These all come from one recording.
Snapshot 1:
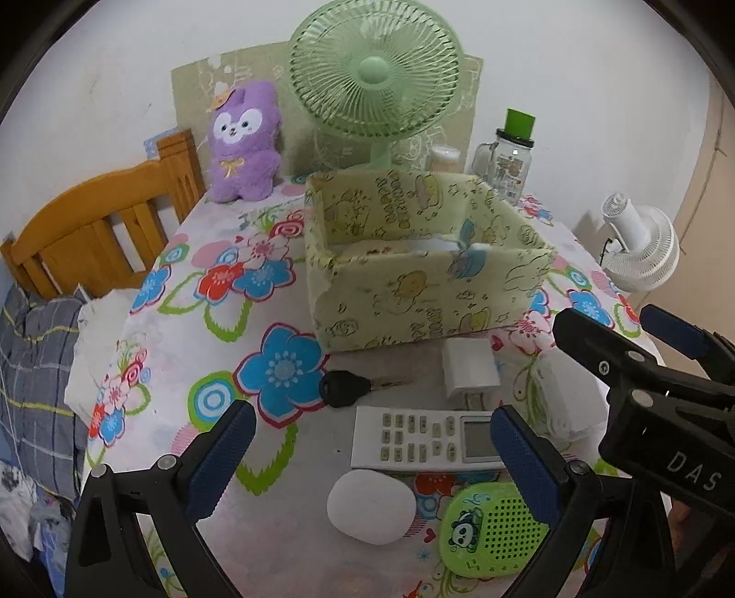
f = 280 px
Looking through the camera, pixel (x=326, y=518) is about 6.1 in away.
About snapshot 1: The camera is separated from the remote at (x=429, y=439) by 6.9 in.
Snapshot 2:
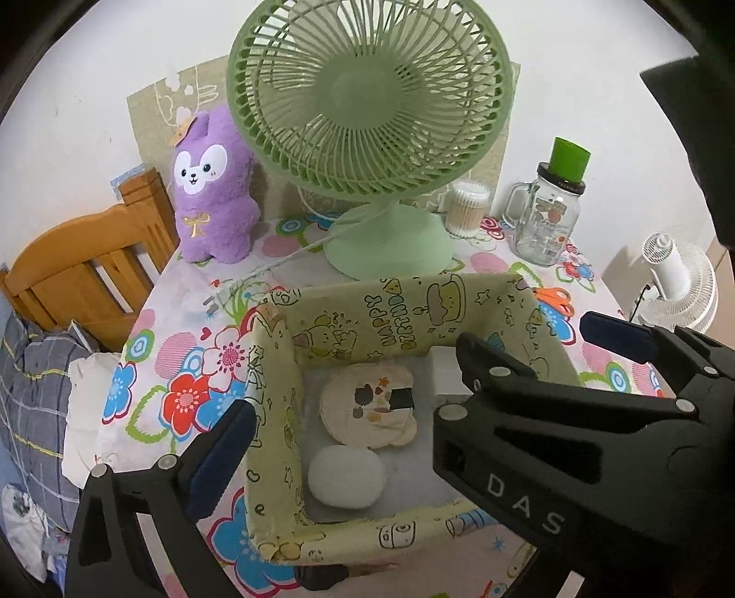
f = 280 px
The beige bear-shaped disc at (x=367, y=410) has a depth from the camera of 8.5 in.
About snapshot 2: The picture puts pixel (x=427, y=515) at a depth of 4.5 in.
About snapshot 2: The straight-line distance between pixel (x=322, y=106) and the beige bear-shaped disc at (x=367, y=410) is 8.9 in.
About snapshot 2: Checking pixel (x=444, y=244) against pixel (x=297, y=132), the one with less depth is pixel (x=297, y=132).
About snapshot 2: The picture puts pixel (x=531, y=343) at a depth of 7.3 in.
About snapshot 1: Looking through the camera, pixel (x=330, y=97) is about 10.1 in away.
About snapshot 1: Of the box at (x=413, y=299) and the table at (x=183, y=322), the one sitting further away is the table.
